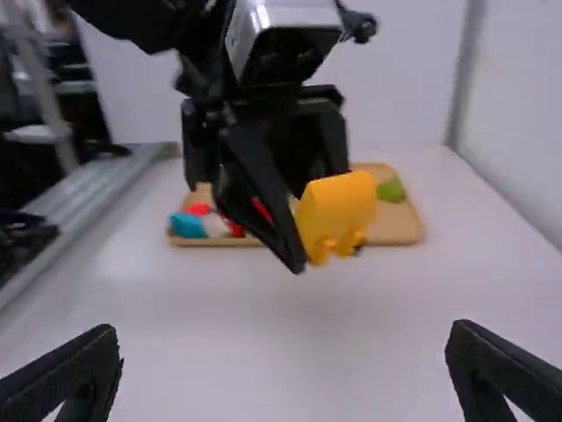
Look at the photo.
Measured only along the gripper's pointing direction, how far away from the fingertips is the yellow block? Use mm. 65 mm
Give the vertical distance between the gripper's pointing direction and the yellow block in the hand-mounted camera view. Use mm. 8 mm up
